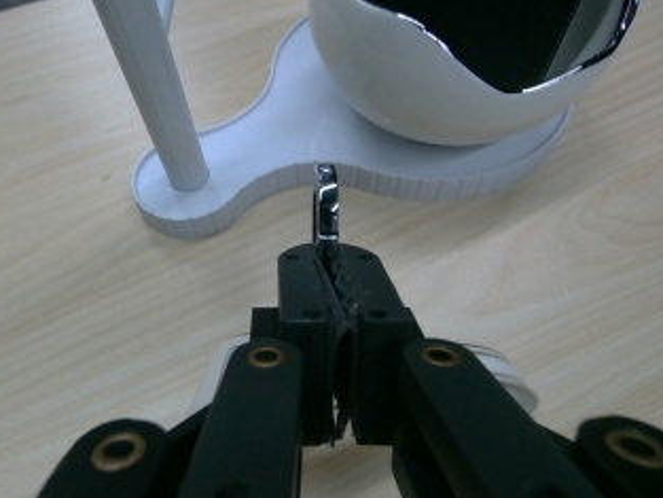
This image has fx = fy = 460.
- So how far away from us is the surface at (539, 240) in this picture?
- 8.7 in.
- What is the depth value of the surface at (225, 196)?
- 8.5 in.
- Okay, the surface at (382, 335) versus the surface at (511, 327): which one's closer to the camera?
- The surface at (382, 335).
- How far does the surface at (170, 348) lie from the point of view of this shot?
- 7.6 in.
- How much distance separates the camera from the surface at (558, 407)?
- 7.3 in.
